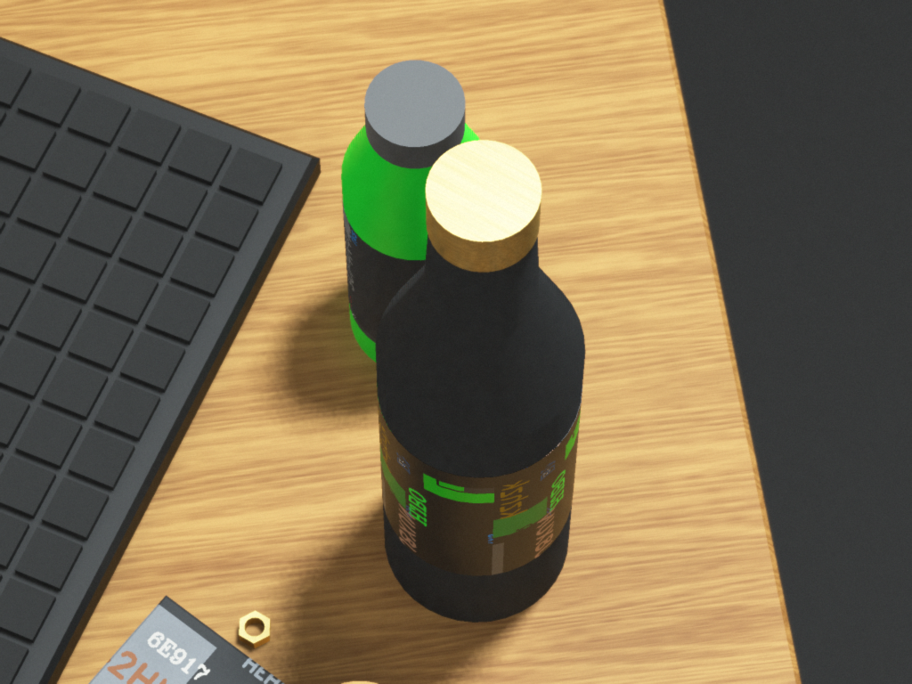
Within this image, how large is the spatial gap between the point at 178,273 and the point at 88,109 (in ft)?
0.23

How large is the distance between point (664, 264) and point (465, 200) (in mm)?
262

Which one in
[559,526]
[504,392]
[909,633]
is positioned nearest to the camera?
[504,392]

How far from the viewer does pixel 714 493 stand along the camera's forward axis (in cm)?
102.5

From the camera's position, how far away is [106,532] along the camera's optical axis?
3.293 ft

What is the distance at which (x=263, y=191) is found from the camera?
1.06 metres

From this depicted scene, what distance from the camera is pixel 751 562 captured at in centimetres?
101.5

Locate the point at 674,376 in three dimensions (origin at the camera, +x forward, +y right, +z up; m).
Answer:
(1.044, 0.073, -0.011)

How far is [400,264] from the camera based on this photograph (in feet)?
3.19

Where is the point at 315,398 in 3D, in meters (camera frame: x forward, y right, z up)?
(1.040, -0.047, -0.019)

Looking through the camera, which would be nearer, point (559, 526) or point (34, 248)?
point (559, 526)

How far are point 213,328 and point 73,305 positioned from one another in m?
0.05

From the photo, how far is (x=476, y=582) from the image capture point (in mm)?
974

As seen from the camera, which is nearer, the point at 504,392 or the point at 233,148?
the point at 504,392

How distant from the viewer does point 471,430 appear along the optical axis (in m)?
0.88

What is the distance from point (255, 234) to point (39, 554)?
134mm

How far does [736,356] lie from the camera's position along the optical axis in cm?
189.9

